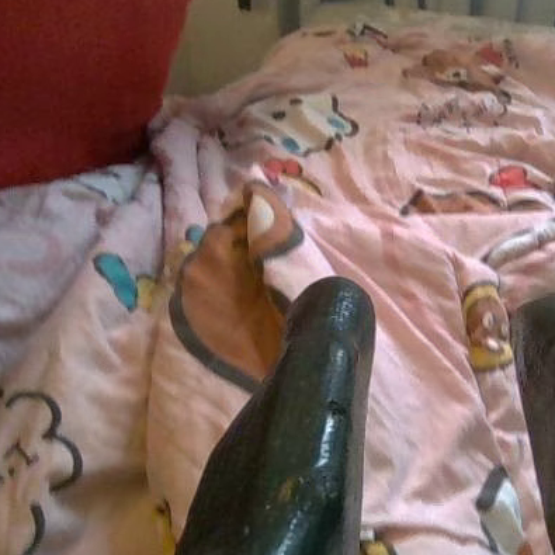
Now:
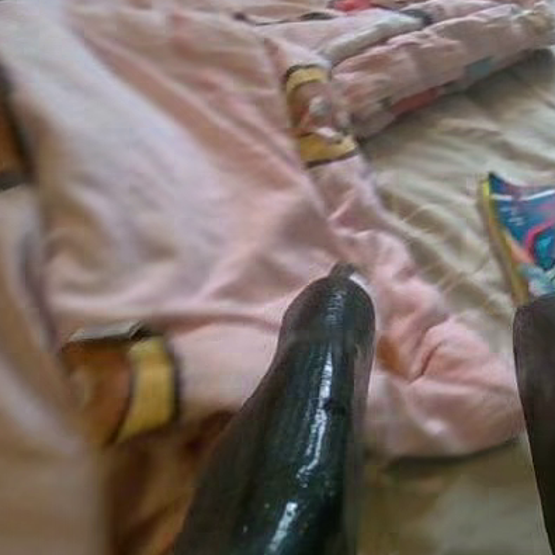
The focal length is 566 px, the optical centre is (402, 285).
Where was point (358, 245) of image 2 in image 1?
[509, 448]
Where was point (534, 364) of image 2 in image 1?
on the gripper
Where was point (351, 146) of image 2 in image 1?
[509, 354]
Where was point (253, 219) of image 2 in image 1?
[439, 428]
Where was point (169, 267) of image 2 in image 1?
[387, 475]
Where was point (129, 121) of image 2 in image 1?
hidden
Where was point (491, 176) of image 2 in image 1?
out of view
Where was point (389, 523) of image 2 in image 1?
out of view
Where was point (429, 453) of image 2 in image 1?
out of view
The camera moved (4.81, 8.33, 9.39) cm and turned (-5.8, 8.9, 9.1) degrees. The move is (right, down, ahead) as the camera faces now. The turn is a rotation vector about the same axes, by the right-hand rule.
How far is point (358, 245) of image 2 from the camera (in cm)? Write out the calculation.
In image 1: (509, 448)
Lens distortion: small
Without the rotation = (509, 448) rotated by (5.8, -8.9, -9.1) degrees = (438, 374)
Parallax in y = 374 - 245 = 129 px
Pixels from centre = 374 - 285 = 89 px
Depth = (focal length * move down - pixels from centre * move ahead) / parallax = (566 * 8.33 - 89 * 9.39) / 129 = (4714.78 - 835.71) / 129 = 3879.07 / 129 = 30.1 cm
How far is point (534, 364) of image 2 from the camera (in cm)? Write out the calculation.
In image 1: it moves with the camera, so can't triangulate
Depth ≈ 9.2 cm
